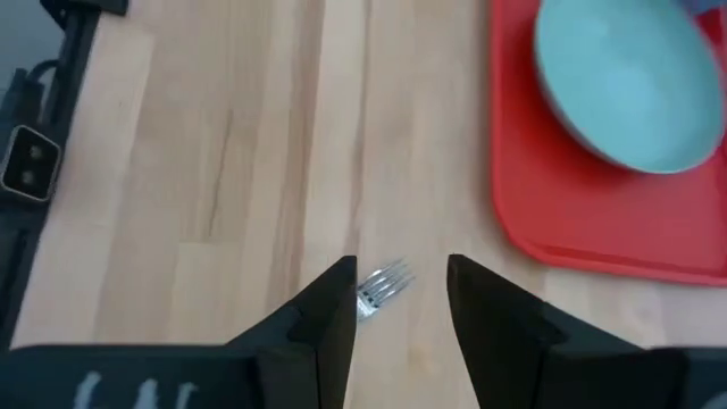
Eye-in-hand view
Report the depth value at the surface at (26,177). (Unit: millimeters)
About 231 mm

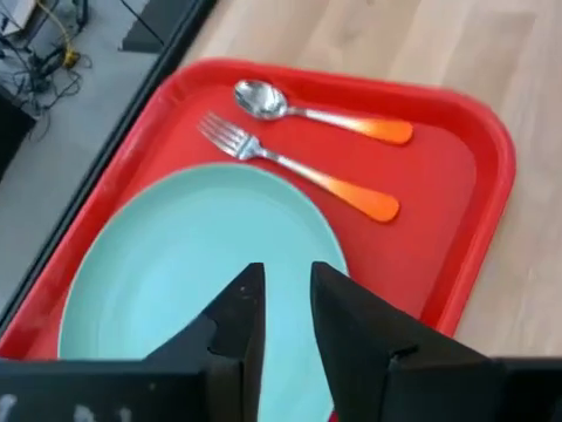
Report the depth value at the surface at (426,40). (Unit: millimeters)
About 348 mm

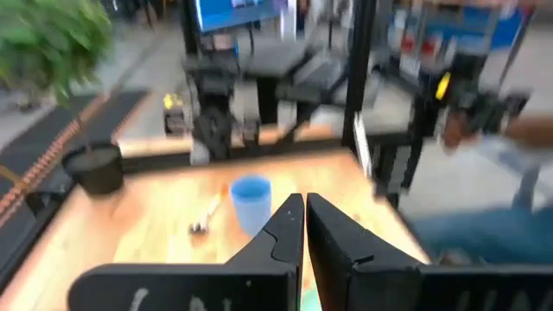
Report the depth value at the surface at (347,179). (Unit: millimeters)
About 689 mm

